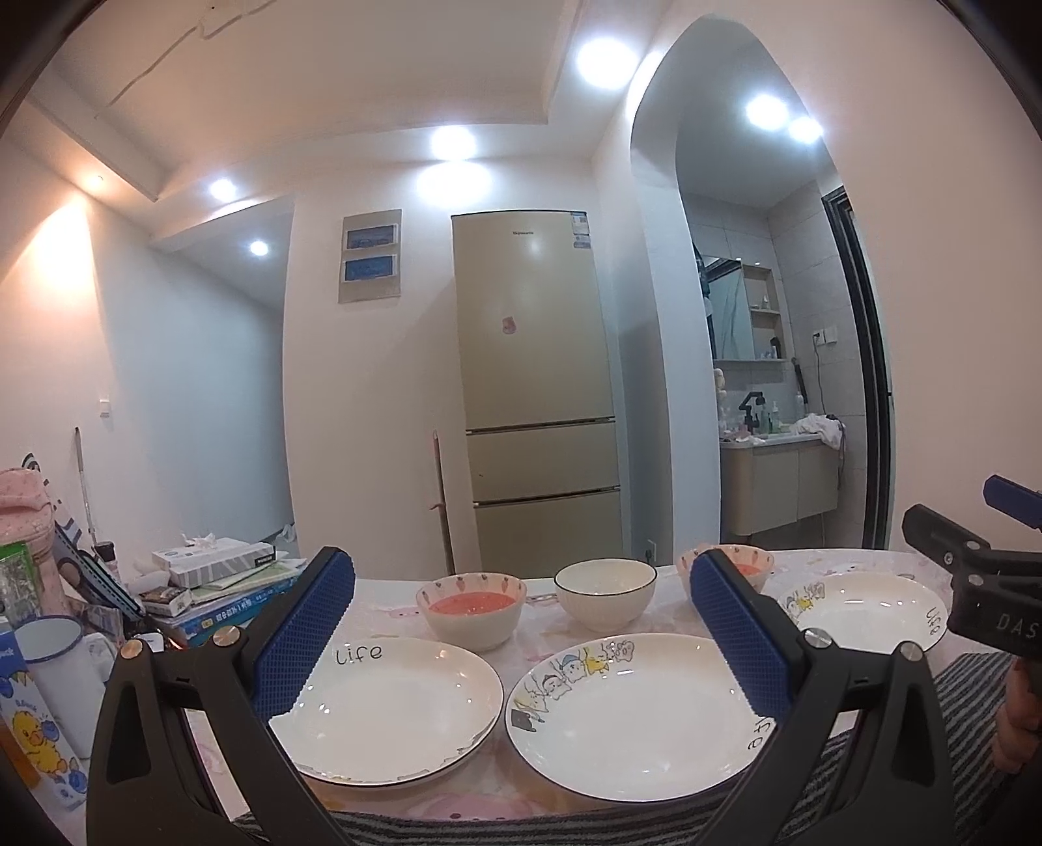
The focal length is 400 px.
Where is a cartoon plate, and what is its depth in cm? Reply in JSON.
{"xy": [627, 718], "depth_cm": 24.4}
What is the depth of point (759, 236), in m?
2.019
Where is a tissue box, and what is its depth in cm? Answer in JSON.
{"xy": [189, 565], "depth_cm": 39.8}
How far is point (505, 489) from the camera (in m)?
1.348
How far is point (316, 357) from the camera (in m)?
1.752
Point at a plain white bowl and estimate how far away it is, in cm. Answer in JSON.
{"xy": [598, 600], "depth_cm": 36.5}
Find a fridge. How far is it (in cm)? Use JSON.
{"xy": [529, 324], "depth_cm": 135.3}
